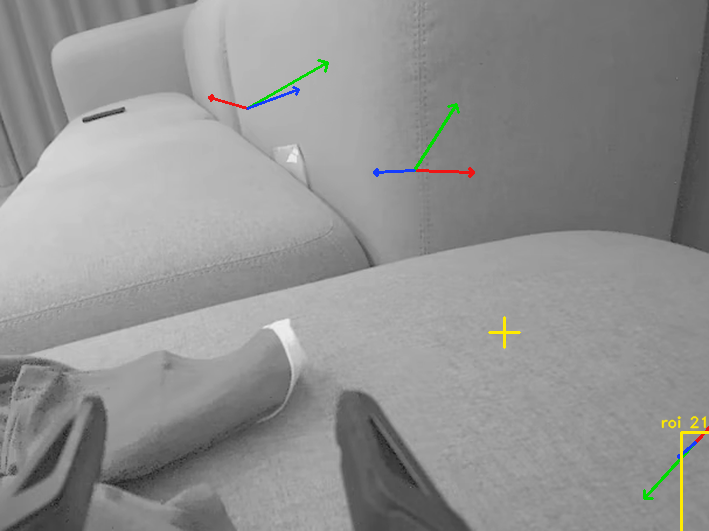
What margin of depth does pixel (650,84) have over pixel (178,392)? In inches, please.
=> 15.2 in
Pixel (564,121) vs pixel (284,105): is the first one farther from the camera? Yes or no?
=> no
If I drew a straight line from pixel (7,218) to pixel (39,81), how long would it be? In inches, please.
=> 113.3 in
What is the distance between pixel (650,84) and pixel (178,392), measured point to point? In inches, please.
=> 22.1 in
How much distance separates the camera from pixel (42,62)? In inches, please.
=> 126.5 in
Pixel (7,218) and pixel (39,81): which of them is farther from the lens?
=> pixel (39,81)
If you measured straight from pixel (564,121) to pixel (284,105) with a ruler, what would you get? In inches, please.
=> 20.4 in
